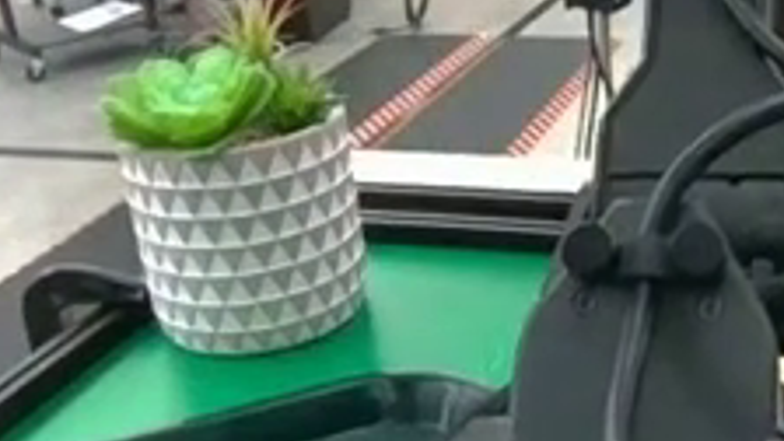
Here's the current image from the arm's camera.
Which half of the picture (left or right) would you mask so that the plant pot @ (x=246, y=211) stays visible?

Right.

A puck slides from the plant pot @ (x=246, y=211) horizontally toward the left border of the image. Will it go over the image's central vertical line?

No.

